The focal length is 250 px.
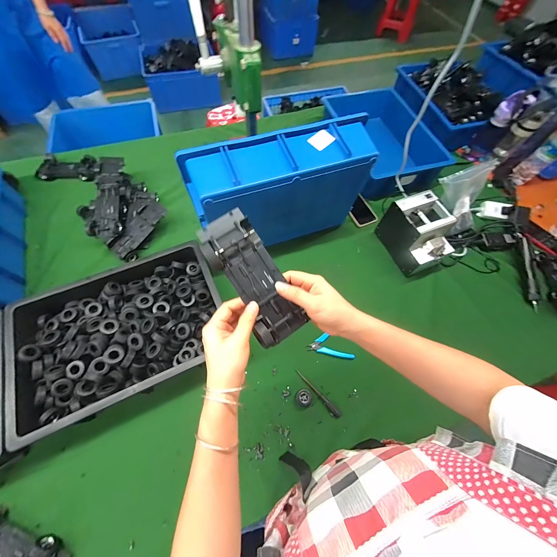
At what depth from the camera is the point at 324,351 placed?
0.628 m

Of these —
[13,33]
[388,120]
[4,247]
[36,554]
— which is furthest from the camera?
[13,33]

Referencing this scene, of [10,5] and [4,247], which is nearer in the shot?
[4,247]

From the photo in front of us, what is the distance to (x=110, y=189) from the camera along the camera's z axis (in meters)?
0.726

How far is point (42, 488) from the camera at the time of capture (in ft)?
1.606

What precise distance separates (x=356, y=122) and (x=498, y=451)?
646 millimetres

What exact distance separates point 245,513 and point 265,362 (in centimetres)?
28.8

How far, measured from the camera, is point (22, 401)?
491mm

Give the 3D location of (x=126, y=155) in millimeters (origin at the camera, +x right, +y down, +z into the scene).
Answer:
(-577, -465, 929)

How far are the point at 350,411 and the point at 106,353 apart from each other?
1.846 ft

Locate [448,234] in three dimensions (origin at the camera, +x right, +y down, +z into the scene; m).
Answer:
(0.563, -0.147, 0.810)

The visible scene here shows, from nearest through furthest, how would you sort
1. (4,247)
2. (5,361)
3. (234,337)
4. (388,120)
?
(234,337) → (5,361) → (4,247) → (388,120)

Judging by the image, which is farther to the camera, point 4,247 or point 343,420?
point 4,247

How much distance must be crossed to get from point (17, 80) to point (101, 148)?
1.097m

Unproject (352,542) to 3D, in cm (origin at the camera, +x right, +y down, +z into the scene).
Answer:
(5.9, 21.1, 19.6)

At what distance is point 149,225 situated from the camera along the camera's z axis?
2.369 ft

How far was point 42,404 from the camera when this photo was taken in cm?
51.1

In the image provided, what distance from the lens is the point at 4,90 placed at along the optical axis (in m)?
1.418

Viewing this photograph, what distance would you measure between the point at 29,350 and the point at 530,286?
1.322m

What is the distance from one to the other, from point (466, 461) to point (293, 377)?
418mm

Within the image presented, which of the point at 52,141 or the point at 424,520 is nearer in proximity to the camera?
the point at 424,520

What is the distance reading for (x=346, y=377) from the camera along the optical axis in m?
0.607

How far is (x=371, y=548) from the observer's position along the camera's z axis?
188mm
